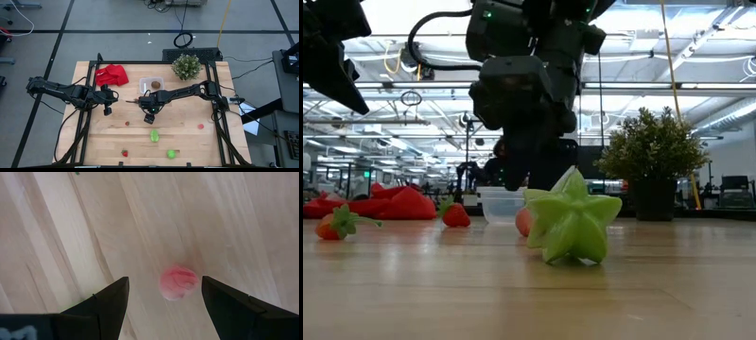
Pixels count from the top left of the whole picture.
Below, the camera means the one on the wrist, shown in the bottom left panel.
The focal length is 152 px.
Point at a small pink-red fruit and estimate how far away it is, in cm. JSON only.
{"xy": [179, 283], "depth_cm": 11.5}
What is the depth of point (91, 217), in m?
0.15
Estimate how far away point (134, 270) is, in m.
0.15
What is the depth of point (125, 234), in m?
0.15
